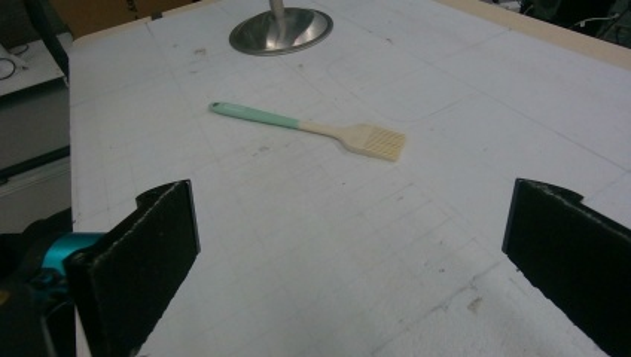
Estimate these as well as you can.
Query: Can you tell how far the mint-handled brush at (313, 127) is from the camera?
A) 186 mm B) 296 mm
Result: B) 296 mm
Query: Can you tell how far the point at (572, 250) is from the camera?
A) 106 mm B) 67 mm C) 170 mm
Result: B) 67 mm
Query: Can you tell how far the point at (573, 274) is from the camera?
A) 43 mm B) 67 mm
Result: B) 67 mm
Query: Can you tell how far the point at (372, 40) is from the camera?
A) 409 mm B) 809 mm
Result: A) 409 mm
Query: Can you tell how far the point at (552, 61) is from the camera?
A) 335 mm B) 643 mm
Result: A) 335 mm
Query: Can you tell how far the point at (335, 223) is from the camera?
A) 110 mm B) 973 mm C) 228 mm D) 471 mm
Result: C) 228 mm
